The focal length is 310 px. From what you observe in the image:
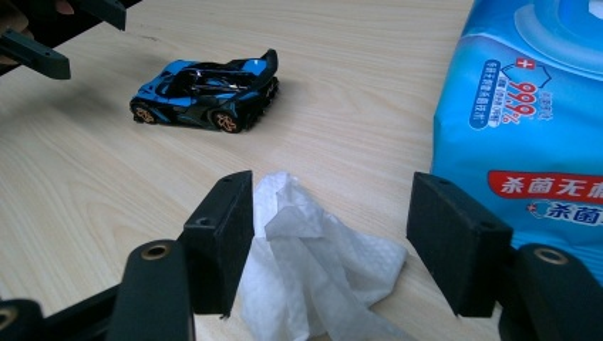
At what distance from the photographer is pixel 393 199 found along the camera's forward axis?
0.17 metres

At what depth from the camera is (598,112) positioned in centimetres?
10.0

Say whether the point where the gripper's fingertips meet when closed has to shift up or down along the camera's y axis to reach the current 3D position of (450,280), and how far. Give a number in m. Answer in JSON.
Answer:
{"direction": "down", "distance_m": 0.021}

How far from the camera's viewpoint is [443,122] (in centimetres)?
12.1

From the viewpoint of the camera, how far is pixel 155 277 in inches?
2.23

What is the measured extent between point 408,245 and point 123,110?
0.30 metres

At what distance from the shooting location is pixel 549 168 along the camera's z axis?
0.324 ft

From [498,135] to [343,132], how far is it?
11.7 cm

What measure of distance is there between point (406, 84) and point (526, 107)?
5.34 inches

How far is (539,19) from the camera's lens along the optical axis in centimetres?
13.2

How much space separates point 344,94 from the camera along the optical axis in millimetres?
245

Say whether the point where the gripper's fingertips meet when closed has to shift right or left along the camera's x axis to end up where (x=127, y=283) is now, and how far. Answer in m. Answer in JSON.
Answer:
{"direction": "left", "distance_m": 0.040}

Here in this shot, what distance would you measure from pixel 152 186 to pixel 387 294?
175mm

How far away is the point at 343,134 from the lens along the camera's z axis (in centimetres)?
21.5

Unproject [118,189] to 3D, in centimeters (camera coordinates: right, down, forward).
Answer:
(-13.6, 1.4, 22.9)

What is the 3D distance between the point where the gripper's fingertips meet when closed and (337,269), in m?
0.03

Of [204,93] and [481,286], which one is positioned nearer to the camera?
[481,286]

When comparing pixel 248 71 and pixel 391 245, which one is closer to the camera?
pixel 391 245

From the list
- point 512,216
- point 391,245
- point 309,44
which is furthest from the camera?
point 309,44

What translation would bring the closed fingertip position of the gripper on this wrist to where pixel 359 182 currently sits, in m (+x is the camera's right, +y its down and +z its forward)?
(0.026, 0.001, 0.073)

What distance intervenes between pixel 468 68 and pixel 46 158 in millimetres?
341

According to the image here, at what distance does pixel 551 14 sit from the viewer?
13.2 cm

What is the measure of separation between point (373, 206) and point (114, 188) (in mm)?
190

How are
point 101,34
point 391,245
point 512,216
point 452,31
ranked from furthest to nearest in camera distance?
point 101,34 > point 452,31 > point 391,245 > point 512,216

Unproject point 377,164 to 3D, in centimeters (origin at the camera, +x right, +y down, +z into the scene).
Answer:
(4.7, -0.4, 19.1)

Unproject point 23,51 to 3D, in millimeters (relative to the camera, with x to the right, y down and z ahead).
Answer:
(-203, -87, 224)
